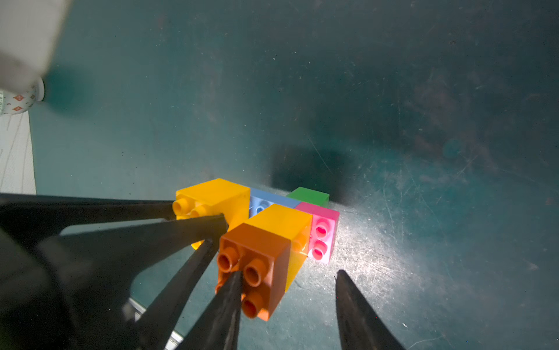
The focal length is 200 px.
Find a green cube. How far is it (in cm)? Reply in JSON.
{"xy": [309, 196], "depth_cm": 15.8}
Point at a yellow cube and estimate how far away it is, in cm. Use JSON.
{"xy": [216, 197], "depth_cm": 12.3}
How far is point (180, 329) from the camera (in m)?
0.295
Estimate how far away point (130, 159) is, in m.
0.287
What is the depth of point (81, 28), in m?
0.290
